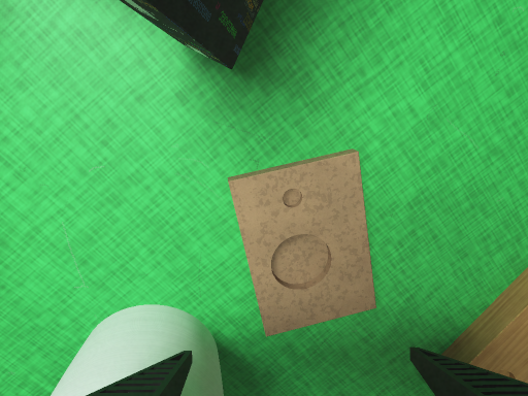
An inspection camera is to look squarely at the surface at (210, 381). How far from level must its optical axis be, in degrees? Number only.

3

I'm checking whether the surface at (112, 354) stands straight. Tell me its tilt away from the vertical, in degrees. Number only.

3

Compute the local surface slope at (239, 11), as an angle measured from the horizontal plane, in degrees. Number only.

73

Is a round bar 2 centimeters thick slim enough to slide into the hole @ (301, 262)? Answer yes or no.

yes

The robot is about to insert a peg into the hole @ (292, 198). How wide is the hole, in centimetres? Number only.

1

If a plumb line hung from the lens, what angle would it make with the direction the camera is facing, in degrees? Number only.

19

